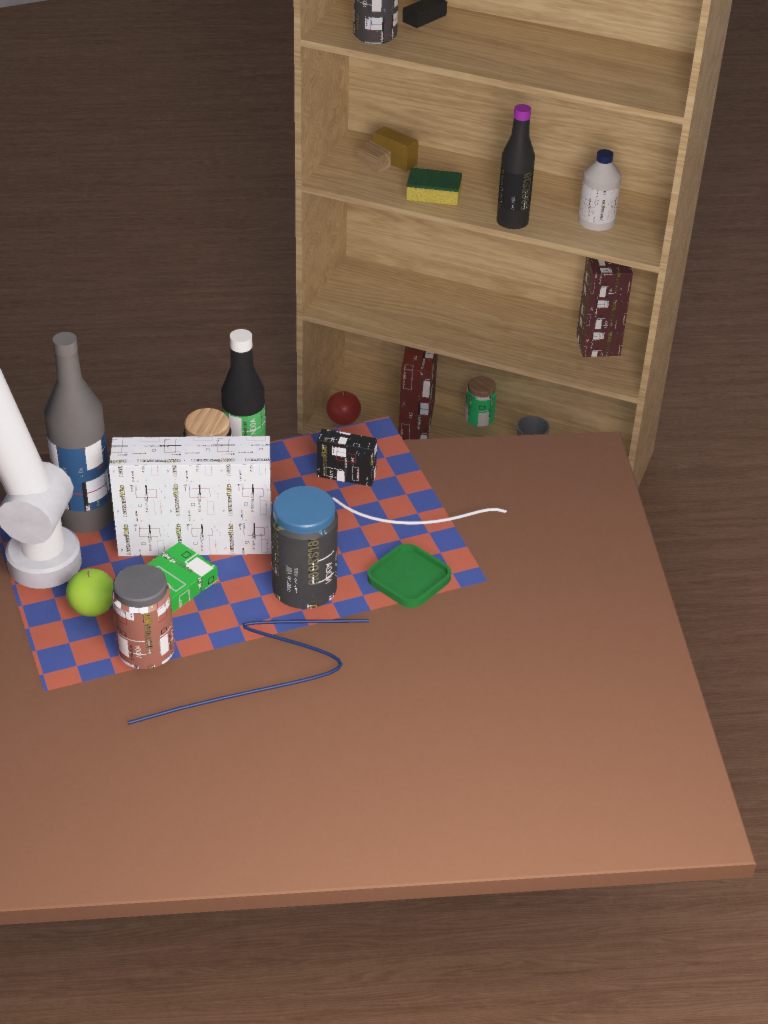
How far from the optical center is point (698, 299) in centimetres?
401.7

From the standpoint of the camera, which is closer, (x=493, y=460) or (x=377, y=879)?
(x=377, y=879)

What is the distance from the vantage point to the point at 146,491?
2.197 m

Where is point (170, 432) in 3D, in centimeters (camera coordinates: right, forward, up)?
(-45.7, 358.8, 17.0)

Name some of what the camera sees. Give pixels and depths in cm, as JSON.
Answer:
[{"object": "bottle", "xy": [78, 441], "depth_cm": 219.7}, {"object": "jar", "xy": [143, 616], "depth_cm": 205.0}]

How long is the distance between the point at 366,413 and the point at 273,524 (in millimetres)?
1521

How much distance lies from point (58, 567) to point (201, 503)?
20.5 centimetres

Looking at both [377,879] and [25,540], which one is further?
[25,540]

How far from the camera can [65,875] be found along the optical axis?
1.885m

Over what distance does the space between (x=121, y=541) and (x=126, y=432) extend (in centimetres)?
136.1

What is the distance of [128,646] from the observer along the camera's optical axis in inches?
82.30

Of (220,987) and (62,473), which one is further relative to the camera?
(220,987)

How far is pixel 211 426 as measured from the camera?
88.51 inches

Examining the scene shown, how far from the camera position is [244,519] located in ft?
7.344

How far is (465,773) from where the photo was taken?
2.010 meters

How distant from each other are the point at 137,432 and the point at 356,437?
1315 millimetres

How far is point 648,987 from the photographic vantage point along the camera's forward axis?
2608mm

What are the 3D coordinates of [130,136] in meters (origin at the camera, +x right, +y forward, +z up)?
(-0.683, 4.519, 1.012)
